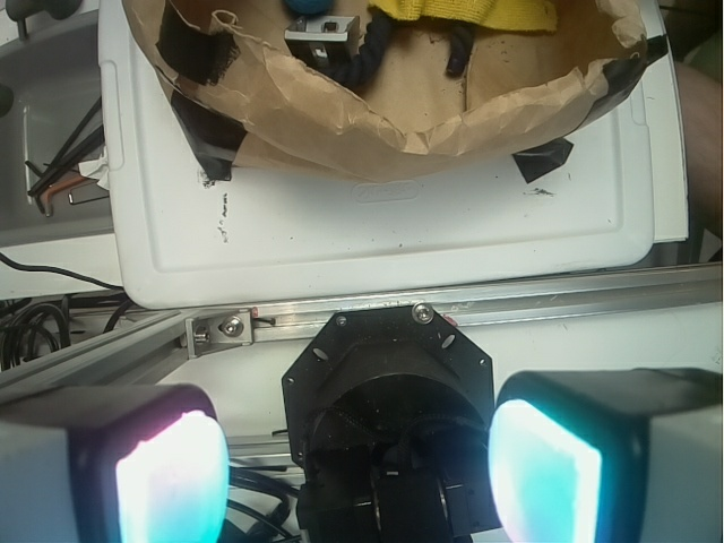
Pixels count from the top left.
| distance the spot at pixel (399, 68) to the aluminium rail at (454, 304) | 7 inches |
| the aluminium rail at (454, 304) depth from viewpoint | 11 inches |
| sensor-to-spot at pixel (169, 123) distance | 11 inches |
